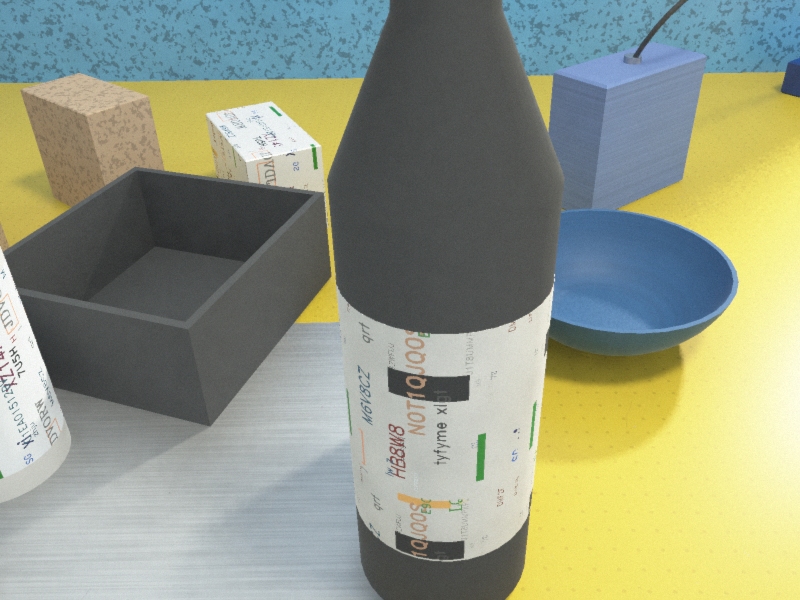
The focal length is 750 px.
What distance is the box at (90, 133) from the camera at?
[a] 56.8 cm
[b] 185.4 cm
[c] 335.0 cm
[d] 102.7 cm
a
What distance is the bin at (170, 273) from the camera at?
[a] 54.8 cm
[b] 34.9 cm
a
What distance is the bowl at (635, 283) from the camera at?
[a] 51.7 cm
[b] 132.9 cm
[c] 213.2 cm
[d] 82.9 cm
a
What distance is the spot at (591, 139) from the camera at?
[a] 57.4 cm
[b] 160.8 cm
[c] 96.1 cm
a
What distance is the spot at (715, 508) from the camera at?
[a] 7.5 cm
[b] 16.5 cm
[c] 36.3 cm
[d] 3.4 cm
c
What distance is the spot at (446, 403) from the camera at?
[a] 24.6 cm
[b] 37.9 cm
a
How far does the spot at (484, 81) lie from the point of view of this shot?
[a] 20.5 cm
[b] 9.5 cm
a
